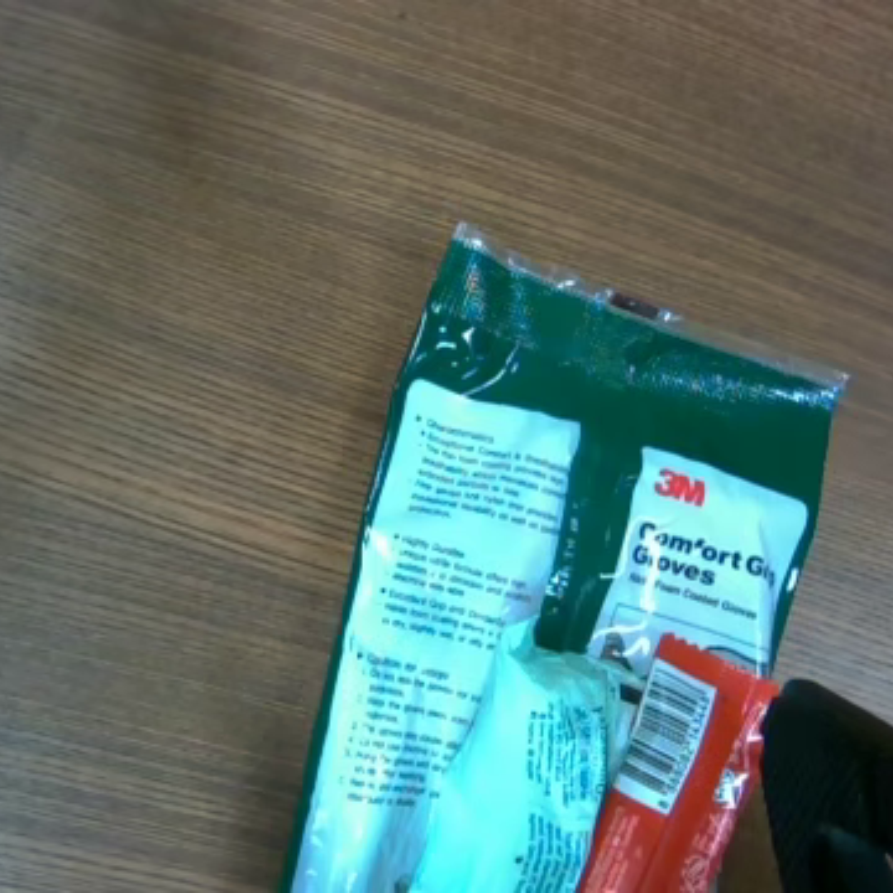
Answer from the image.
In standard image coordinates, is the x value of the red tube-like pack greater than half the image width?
yes
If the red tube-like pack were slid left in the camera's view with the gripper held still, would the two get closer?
yes
